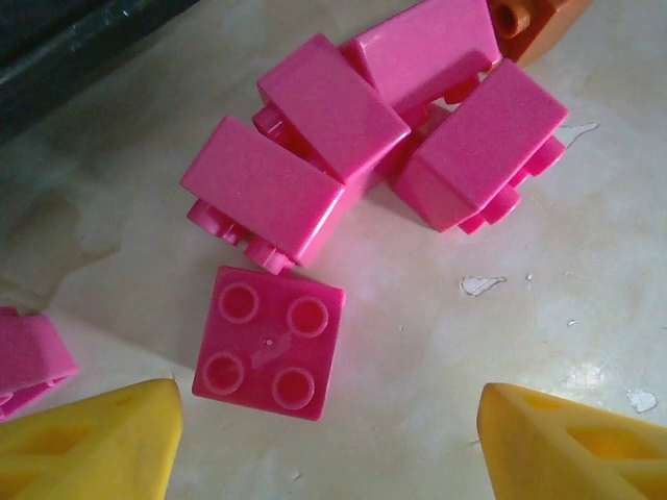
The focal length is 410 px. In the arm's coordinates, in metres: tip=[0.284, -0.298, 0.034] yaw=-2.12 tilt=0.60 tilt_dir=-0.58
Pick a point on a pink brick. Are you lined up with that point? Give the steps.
Pink brick: pixel (261, 195)
Where the gripper would land, going straight down: (330, 403)
Gap right in the picture ≈ -0.016 m
Gap up in the picture ≈ 0.045 m
Picture right, in the arm's axes = (cos(yaw), sin(yaw)) = (cos(-2.12), sin(-2.12)) = (-0.522, -0.853)
Picture up, in the arm's axes = (-sin(yaw), cos(yaw)) = (0.853, -0.522)
Move = gap right × picture right + gap up × picture up = -0.016 × (-0.522, -0.853) + 0.045 × (0.853, -0.522) = (0.047, -0.010) m
New position = tip + move = (0.284, -0.298) + (0.047, -0.010) = (0.331, -0.308) m
Distance to move = √(0.047² + (-0.010)²) = 0.048 m
Lined up (within 0.02 m)? 0.048 ≥ 0.02, so no
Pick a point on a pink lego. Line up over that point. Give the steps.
Pink lego: pixel (272, 325)
Where the gripper would land, going straight down: (330, 403)
Gap right in the picture ≈ -0.014 m
Gap up in the picture ≈ 0.017 m
Picture right, in the arm's axes = (cos(yaw), sin(yaw)) = (cos(-2.12), sin(-2.12)) = (-0.522, -0.853)
Picture up, in the arm's axes = (-sin(yaw), cos(yaw)) = (0.853, -0.522)
Move = gap right × picture right + gap up × picture up = -0.014 × (-0.522, -0.853) + 0.017 × (0.853, -0.522) = (0.022, 0.003) m
New position = tip + move = (0.284, -0.298) + (0.022, 0.003) = (0.306, -0.295) m
Distance to move = √(0.022² + 0.003²) = 0.022 m
Lined up before the move (within 0.02 m)? 0.022 ≥ 0.02, so no
